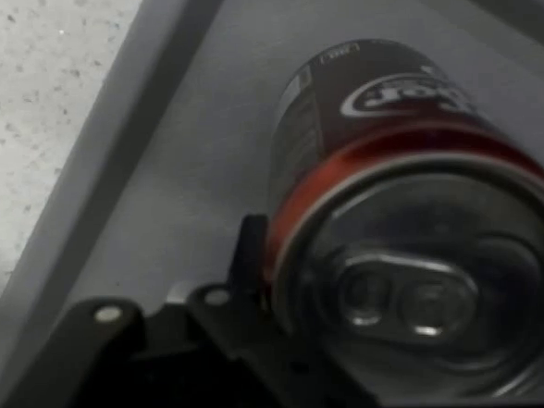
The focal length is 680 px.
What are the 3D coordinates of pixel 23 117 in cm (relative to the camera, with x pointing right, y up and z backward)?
(-8.2, 2.9, -22.2)

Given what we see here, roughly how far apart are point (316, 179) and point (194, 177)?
0.109 metres

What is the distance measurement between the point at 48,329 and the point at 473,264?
176 millimetres

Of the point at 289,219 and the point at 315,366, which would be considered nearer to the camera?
the point at 315,366

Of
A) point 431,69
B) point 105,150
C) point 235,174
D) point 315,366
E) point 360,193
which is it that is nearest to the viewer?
point 315,366

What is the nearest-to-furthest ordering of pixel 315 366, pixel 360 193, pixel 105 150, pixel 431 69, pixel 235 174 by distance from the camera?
pixel 315 366
pixel 360 193
pixel 431 69
pixel 105 150
pixel 235 174

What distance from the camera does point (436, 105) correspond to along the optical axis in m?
0.140

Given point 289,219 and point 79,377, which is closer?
point 79,377

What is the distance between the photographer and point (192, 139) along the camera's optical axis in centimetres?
22.4

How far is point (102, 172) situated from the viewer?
21.3 cm

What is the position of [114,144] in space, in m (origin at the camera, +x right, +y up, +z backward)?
(-0.049, 0.018, -0.209)

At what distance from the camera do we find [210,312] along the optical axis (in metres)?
0.119

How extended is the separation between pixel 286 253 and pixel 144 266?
12.6cm

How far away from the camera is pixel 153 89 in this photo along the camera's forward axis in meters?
0.207

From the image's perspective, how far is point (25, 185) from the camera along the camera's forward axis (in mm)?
233

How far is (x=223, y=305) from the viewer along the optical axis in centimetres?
12.1

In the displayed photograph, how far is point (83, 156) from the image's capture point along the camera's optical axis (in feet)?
0.687

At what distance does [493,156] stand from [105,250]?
157 millimetres

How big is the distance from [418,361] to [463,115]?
5.0 centimetres

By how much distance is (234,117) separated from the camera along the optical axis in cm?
22.1

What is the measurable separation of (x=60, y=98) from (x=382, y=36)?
106 mm

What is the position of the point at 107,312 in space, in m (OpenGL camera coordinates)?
(-0.029, -0.019, -0.119)

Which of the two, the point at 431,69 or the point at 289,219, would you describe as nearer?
the point at 289,219
